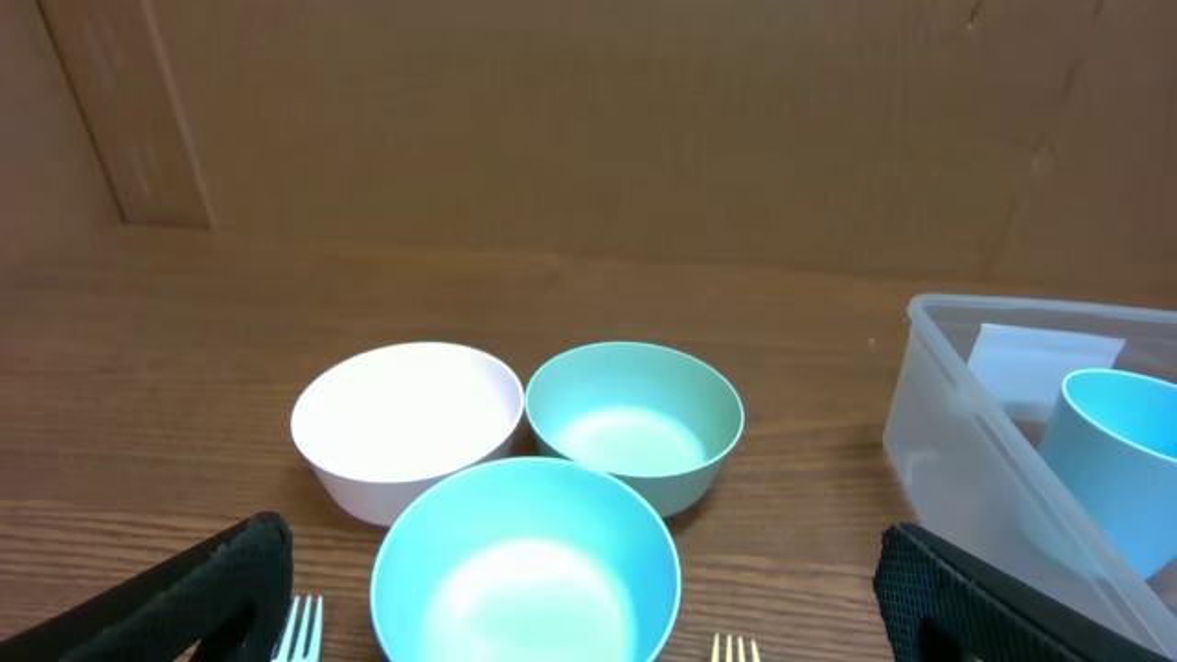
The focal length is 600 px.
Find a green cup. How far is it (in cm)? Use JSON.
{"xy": [635, 410], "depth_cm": 38.6}
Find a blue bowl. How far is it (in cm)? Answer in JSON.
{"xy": [525, 572], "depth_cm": 27.8}
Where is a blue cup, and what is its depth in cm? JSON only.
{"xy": [1109, 442], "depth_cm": 25.6}
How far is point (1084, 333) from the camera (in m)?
0.34
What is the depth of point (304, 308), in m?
0.50
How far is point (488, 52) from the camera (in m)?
0.53
